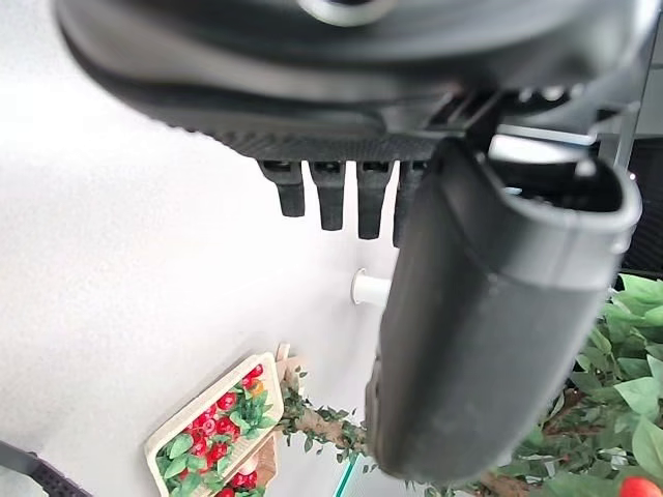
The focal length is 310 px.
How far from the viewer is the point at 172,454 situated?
0.785 meters

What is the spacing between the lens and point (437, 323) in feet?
0.208

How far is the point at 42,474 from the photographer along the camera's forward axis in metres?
0.527

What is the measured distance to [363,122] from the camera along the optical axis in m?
0.061

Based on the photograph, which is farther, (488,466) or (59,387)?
(59,387)

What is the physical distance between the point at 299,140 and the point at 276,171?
53 mm

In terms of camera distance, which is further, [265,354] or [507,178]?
[265,354]

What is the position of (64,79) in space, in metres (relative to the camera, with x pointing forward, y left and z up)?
(0.576, 0.529, 0.331)

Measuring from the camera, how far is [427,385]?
6.9cm

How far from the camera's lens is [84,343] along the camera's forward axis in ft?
2.177

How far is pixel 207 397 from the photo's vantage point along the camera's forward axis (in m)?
0.935

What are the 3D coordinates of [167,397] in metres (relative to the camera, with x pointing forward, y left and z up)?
(0.867, 0.503, -0.381)

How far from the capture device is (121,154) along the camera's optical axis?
69.0 centimetres

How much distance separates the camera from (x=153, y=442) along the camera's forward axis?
0.802 m

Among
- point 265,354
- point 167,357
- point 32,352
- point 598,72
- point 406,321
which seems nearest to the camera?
point 598,72

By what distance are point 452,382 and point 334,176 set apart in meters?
0.092

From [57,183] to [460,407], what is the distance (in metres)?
0.795

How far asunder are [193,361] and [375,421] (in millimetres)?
1001

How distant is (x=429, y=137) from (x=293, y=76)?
0.030m

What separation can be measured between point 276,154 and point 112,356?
86.3 centimetres

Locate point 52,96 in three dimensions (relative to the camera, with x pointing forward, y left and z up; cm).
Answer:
(56.3, 54.0, 29.3)

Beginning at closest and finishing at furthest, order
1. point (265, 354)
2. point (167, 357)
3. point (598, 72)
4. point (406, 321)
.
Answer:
point (598, 72) < point (406, 321) < point (167, 357) < point (265, 354)

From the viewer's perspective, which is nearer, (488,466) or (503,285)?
(503,285)
